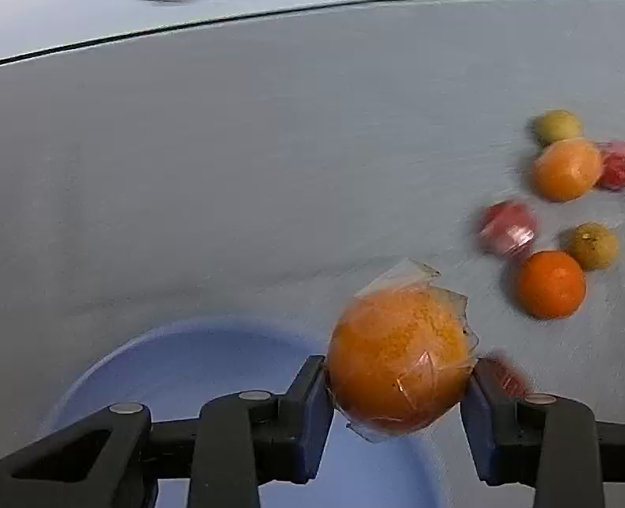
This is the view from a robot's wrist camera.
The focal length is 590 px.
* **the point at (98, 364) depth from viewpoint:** 27.5 cm
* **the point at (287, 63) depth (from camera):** 38.4 cm
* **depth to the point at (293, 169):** 34.9 cm
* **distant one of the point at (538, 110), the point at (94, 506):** The point at (538, 110)
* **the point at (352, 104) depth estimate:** 36.7 cm
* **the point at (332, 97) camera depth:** 37.0 cm
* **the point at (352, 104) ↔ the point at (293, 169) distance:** 6.1 cm
